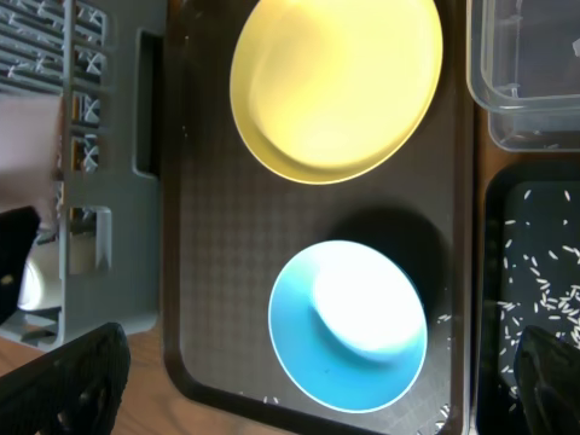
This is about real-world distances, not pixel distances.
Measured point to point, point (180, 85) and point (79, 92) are 9.6 centimeters apart.
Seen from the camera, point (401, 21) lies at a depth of 29.4 centimeters.
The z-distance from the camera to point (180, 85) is 41.7 centimeters.
